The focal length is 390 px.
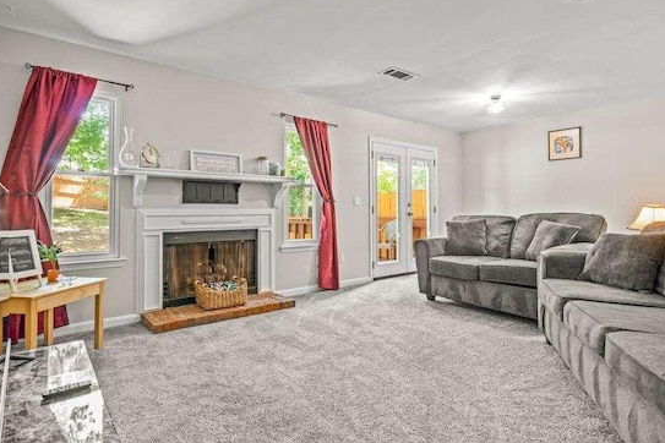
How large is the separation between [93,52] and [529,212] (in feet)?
19.3

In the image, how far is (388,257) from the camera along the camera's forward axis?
5.82 m

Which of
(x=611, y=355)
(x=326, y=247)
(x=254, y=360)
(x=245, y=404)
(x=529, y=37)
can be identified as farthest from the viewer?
(x=326, y=247)

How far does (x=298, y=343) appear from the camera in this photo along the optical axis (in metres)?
2.94

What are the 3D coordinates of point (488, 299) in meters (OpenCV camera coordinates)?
(1.46, 0.73, 3.67)

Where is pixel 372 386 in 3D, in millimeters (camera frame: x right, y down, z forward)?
(228, 930, 2211)

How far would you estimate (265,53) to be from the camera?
3.49m

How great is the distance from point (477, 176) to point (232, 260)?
4498mm

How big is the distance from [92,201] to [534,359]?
144 inches

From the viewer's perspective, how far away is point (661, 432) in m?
1.30

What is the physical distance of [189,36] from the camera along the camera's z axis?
314cm

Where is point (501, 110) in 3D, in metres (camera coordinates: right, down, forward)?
(2.11, -1.38, 4.93)

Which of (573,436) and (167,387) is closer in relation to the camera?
(573,436)

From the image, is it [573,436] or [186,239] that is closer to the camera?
[573,436]

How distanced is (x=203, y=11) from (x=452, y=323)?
3120mm

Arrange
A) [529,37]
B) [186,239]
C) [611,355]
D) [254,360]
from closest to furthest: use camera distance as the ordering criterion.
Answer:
[611,355] < [254,360] < [529,37] < [186,239]

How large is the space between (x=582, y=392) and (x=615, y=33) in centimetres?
274

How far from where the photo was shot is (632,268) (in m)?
2.50

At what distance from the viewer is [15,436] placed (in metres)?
1.07

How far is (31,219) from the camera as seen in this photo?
116 inches

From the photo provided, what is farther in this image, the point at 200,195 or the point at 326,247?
the point at 326,247

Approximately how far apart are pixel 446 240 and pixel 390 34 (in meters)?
2.32

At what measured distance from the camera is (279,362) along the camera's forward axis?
256cm
